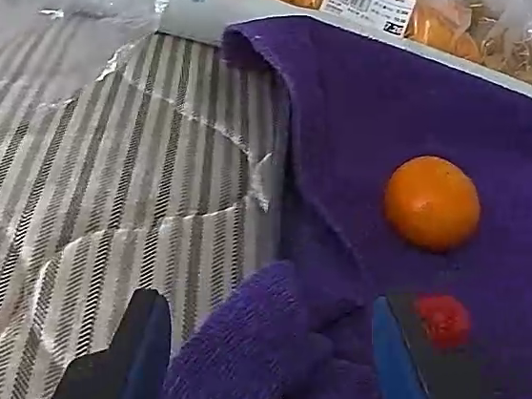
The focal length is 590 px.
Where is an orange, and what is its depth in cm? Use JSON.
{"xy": [431, 201], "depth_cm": 22.4}
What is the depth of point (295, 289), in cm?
15.3
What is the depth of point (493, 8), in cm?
41.2
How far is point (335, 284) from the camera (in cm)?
20.1
